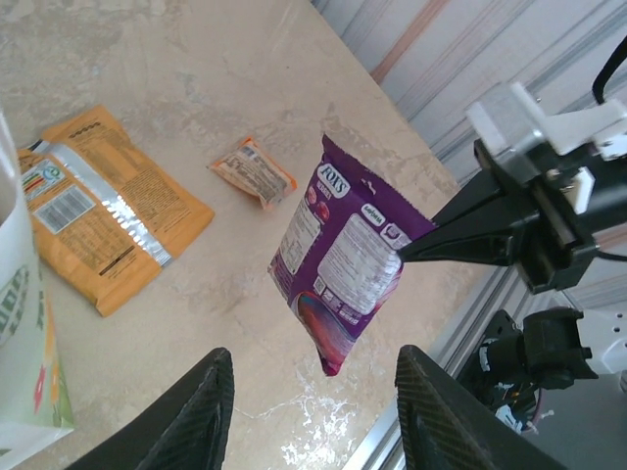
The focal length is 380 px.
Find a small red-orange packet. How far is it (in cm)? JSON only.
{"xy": [253, 170], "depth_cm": 48.8}
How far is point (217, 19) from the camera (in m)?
0.61
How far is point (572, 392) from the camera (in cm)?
64.1
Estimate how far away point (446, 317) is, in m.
0.57
